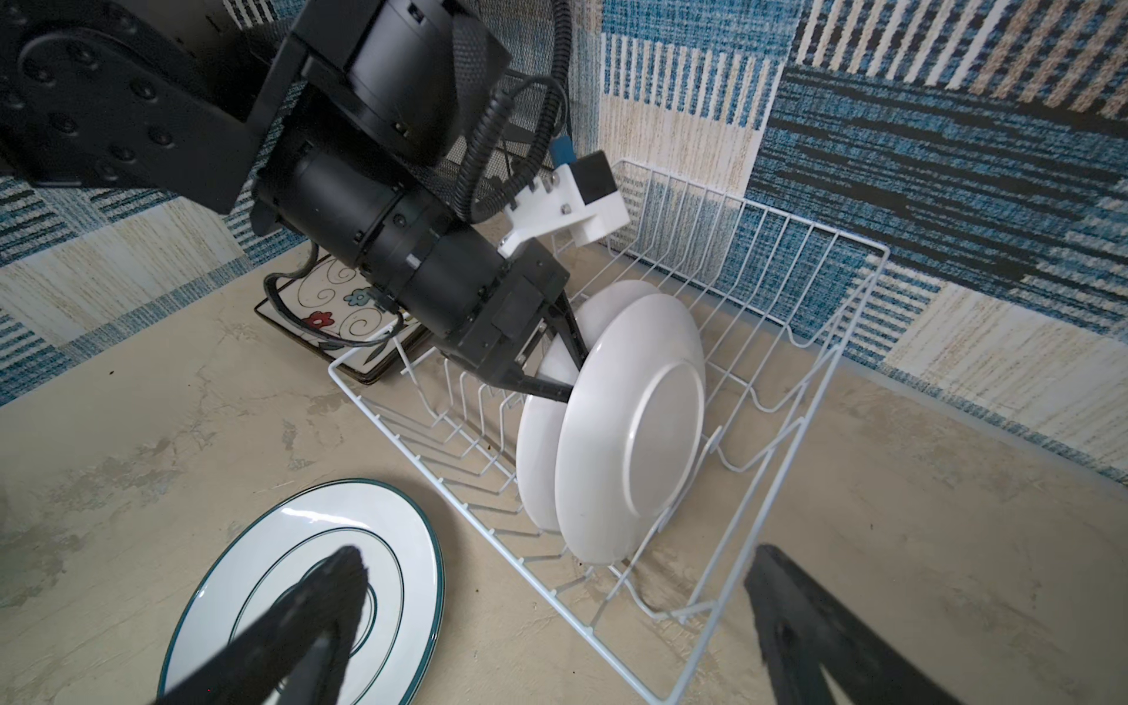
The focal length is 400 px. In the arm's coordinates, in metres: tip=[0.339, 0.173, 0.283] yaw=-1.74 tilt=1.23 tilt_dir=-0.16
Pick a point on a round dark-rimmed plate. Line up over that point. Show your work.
Round dark-rimmed plate: pixel (392, 550)
Where the gripper would land: (568, 693)
Gap right in the image ≈ -0.149 m
Gap up in the image ≈ 0.090 m
Image right, in the arm's axes = (cos(yaw), sin(yaw)) = (cos(-1.74), sin(-1.74)) = (-0.168, -0.986)
Image up, in the arm's axes = (-sin(yaw), cos(yaw)) = (0.986, -0.168)
Move = gap right × image right + gap up × image up = -0.149 × (-0.168, -0.986) + 0.090 × (0.986, -0.168) = (0.114, 0.132) m
Target = tip + move = (0.339, 0.173) + (0.114, 0.132) = (0.453, 0.305) m
Distance to move = √(0.114² + 0.132²) = 0.174 m
Lined up already (within 0.02 m)? 0.174 ≥ 0.02, so no
